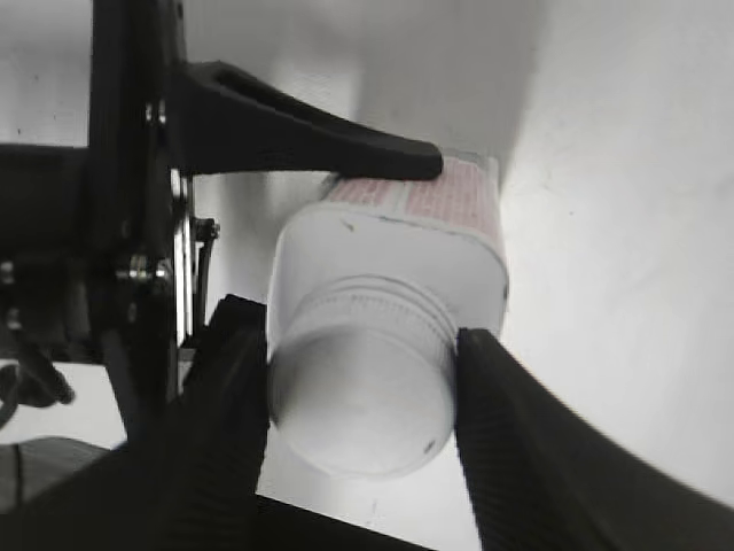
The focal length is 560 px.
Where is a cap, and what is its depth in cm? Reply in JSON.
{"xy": [361, 397], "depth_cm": 10.8}
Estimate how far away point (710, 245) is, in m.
0.202
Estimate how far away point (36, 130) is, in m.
0.242
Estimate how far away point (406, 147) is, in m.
0.157
